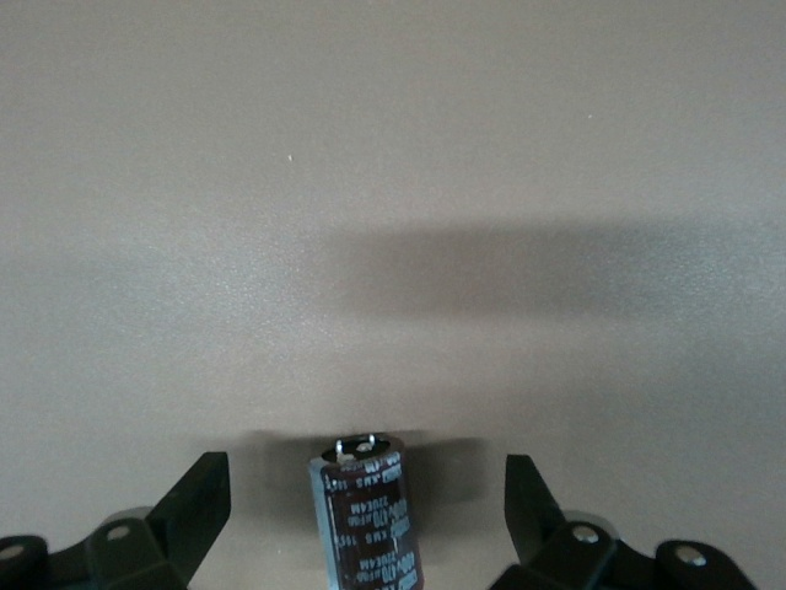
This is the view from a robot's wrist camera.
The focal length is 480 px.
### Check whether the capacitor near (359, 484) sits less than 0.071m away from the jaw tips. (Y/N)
Y

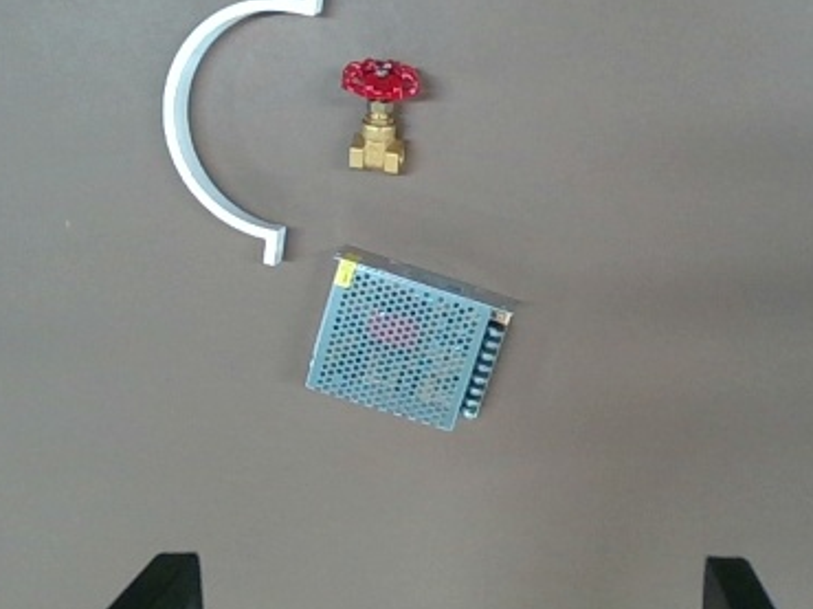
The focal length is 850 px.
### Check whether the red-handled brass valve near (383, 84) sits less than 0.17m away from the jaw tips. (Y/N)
N

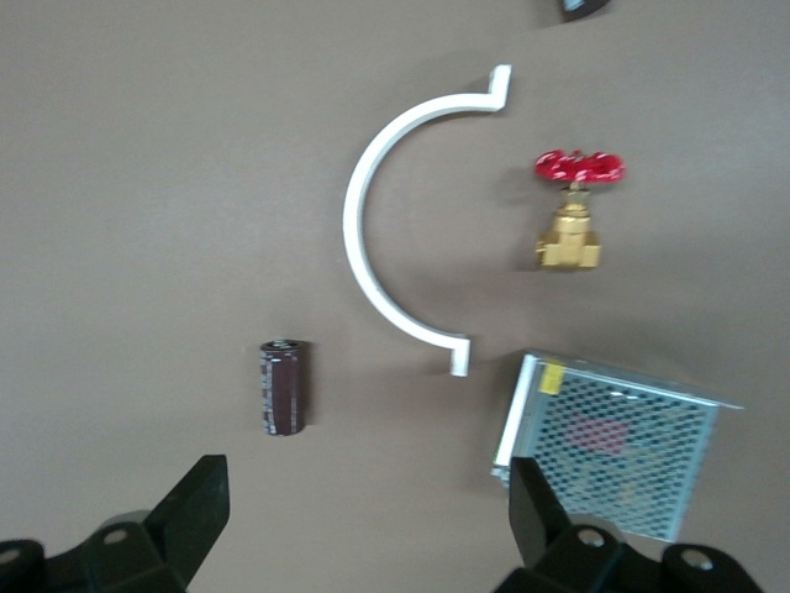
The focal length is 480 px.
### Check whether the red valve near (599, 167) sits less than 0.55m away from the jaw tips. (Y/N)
Y

